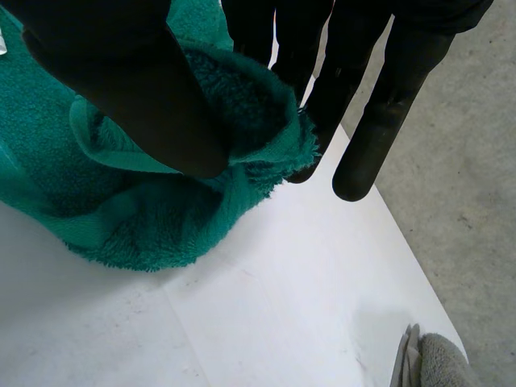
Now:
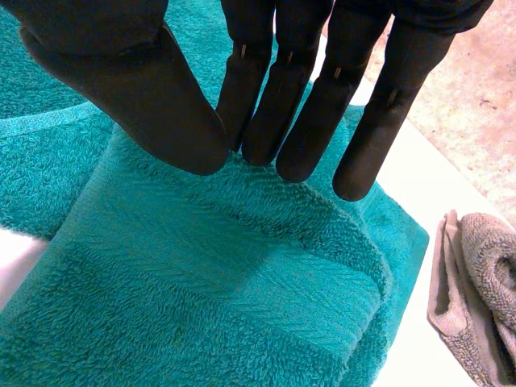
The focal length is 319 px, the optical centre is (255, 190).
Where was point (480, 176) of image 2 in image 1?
[443, 284]
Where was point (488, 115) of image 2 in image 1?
[462, 231]
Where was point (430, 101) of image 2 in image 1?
[415, 203]
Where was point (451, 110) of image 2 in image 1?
[432, 217]
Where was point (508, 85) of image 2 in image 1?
[485, 211]
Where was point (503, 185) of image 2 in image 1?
[461, 299]
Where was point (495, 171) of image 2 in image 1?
[457, 283]
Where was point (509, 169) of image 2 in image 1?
[469, 286]
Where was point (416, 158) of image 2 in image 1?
[391, 259]
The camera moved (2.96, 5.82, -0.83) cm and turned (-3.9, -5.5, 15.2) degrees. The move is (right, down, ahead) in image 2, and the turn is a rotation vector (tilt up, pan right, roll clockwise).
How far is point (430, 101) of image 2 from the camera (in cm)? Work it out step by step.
Match in image 1: (415, 203)
Lens distortion: small
Corrected for the turn = (415, 203) rotated by (3.9, 5.5, -15.2) degrees = (451, 132)
Shift in y = 132 - 101 = 31 px
Pixels from centre = 132 - 190 = -58 px
Depth = (focal length × move down - pixels from centre × move ahead) / shift = (319 × 5.82 - (-58) × (-0.83)) / 31 = (1856.58 - 48.14) / 31 = 1808.44 / 31 = 58.3 cm
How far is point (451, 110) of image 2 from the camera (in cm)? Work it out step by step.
Match in image 1: (432, 217)
Lens distortion: small
Corrected for the turn = (432, 217) rotated by (3.9, 5.5, -15.2) degrees = (472, 142)
Shift in y = 142 - 110 = 32 px
Pixels from centre = 142 - 190 = -48 px
Depth = (focal length × move down - pixels from centre × move ahead) / shift = (319 × 5.82 - (-48) × (-0.83)) / 32 = (1856.58 - 39.84) / 32 = 1816.74 / 32 = 56.8 cm
